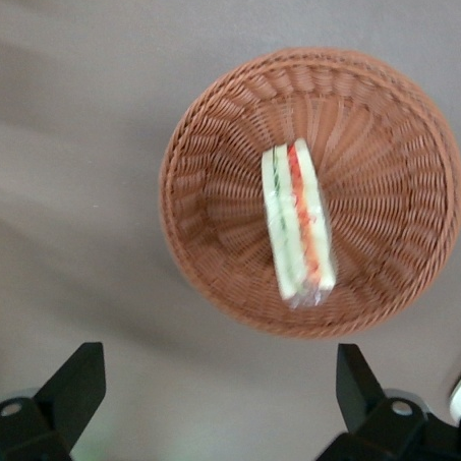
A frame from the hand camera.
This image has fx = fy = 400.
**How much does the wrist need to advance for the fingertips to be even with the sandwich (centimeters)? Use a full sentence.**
Along where the gripper points, the separation between its tips and the sandwich is 19.7 centimetres.

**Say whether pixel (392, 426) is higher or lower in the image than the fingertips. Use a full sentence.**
Pixel (392, 426) is lower in the image.

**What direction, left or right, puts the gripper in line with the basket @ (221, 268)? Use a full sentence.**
Compared with the jaws, the basket is off to the left.

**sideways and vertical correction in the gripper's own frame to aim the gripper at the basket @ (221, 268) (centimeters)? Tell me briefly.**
Shift 2.2 centimetres to the left and 4.7 centimetres down.

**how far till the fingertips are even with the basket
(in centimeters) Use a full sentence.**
To be level with the basket, the gripper must still advance 28.2 centimetres.

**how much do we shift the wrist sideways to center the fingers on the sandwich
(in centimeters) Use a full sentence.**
The left/right displacement of the sandwich relative to the tool tip is 5.4 centimetres to the right.

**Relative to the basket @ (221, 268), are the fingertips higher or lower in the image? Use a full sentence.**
In the image, the fingertips appear lower than the basket @ (221, 268).

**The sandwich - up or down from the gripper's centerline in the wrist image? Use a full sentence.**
Judging by the wrist camera, the tool tip reaches alignment with the sandwich by moving up.

